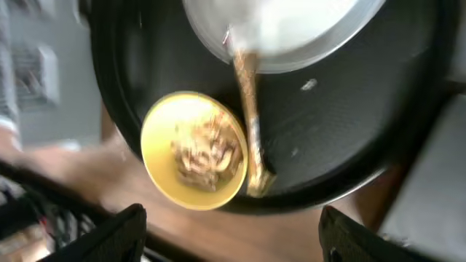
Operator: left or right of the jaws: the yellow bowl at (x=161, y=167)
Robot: left
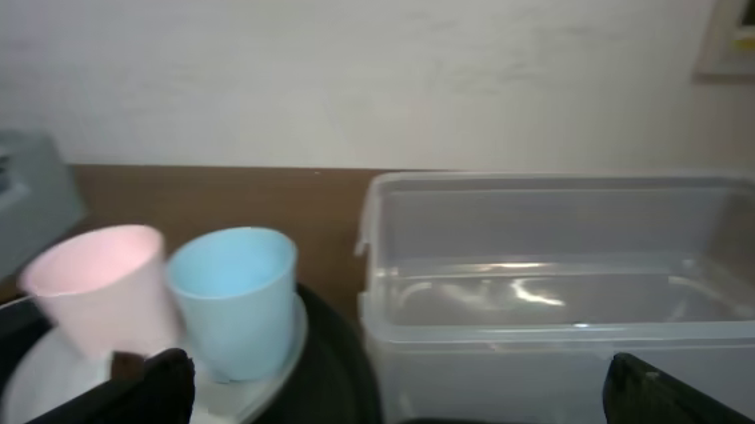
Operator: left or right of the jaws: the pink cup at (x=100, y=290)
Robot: left
